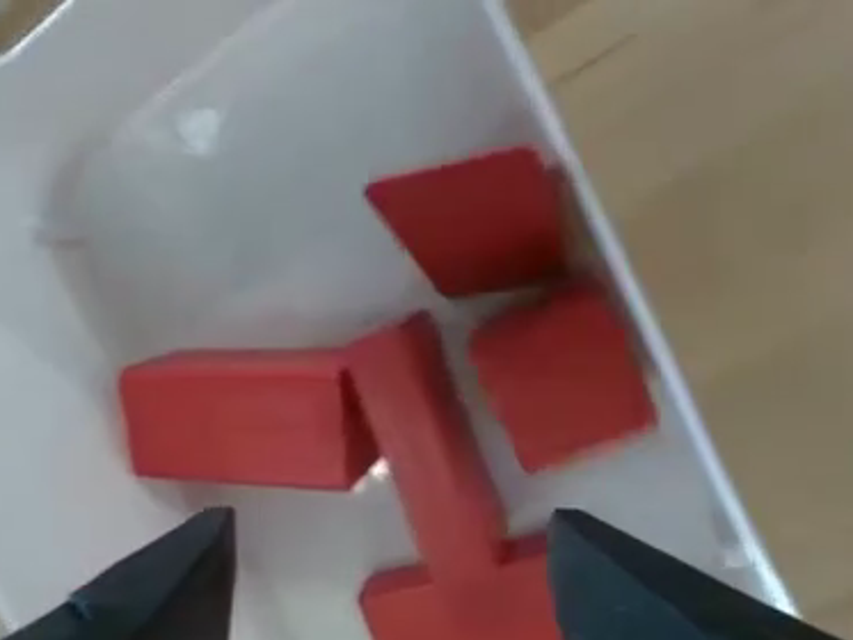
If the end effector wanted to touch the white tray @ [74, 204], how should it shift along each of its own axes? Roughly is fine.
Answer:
9 centimetres to the left, 4 centimetres up and 13 centimetres forward
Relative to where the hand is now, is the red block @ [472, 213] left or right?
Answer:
right
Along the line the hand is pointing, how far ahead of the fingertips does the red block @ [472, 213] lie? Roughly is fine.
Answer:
5 centimetres
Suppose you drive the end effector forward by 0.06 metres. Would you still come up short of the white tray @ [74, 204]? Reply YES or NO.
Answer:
YES
